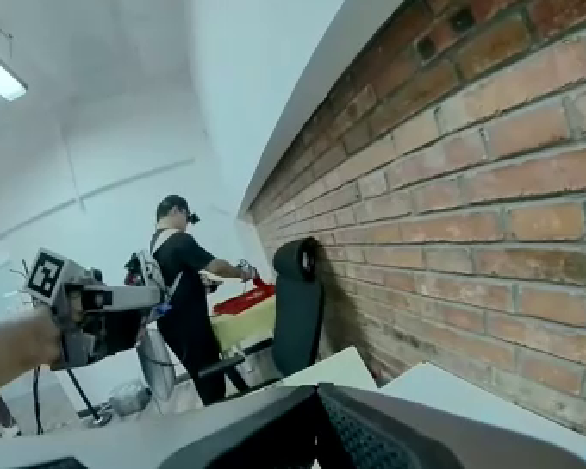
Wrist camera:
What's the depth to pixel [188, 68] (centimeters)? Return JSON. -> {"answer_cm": 260.0}
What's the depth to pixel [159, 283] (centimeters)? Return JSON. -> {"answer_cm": 34.1}
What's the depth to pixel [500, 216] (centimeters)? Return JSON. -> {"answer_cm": 31.3}
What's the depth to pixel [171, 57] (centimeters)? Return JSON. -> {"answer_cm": 234.6}
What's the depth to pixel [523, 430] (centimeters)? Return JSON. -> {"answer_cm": 26.7}
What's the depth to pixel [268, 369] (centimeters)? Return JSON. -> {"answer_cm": 224.7}
